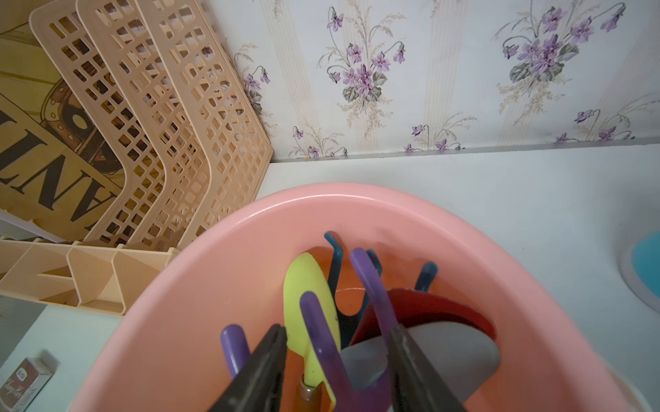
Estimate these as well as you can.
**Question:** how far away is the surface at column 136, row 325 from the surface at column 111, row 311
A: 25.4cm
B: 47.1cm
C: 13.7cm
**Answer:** A

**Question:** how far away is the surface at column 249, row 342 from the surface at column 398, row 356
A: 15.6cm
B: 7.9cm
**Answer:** A

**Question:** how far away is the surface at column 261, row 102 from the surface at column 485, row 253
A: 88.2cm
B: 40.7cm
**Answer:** B

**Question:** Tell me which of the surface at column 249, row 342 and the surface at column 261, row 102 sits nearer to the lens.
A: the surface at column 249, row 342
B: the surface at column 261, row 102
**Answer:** A

